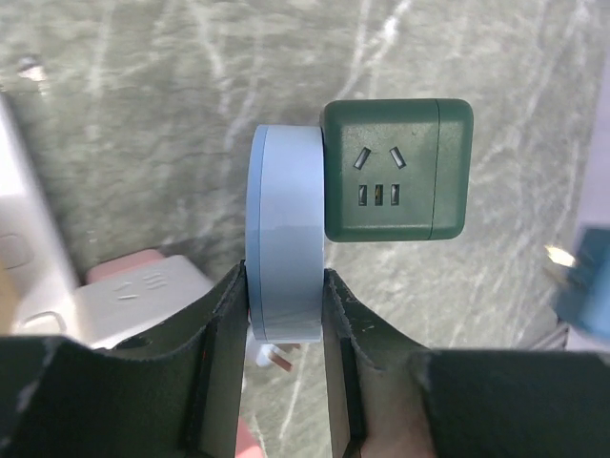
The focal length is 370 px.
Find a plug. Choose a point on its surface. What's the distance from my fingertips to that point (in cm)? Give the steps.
Where the fingertips would meet: at (288, 276), depth: about 14.9 cm
Plug: at (396, 155), depth: about 13.5 cm
Forward = object depth - fingertip depth = 13.5 - 14.9 = -1.4 cm
Right of the fingertips: about 4.0 cm
Down from the fingertips: about -4.5 cm
Distance = sqrt(forward^2 + right^2 + down^2) = sqrt((-1.4)^2 + 4.0^2 + (-4.5)^2) = 6.2 cm
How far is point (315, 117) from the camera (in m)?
0.27
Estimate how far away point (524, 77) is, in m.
0.38
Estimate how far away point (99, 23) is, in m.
0.19
